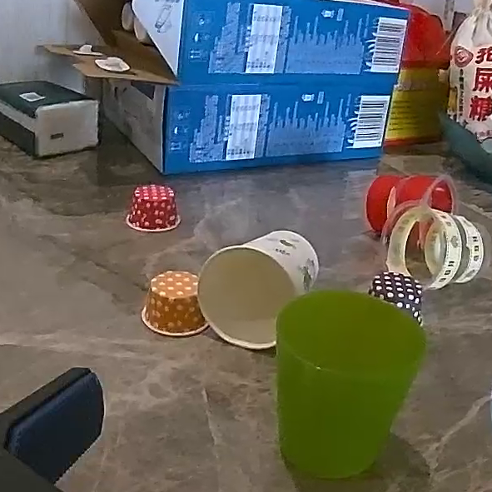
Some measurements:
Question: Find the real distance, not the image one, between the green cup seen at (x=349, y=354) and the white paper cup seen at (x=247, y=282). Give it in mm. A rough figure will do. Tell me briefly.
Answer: Close to 107 mm.

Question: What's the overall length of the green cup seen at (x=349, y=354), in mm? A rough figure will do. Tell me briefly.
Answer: Around 97 mm long.

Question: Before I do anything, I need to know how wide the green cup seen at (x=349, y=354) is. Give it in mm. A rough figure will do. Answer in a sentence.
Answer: I'd say 63 mm.

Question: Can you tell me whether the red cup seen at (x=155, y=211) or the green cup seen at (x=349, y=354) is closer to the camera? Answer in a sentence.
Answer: It looks like the green cup is nearer.

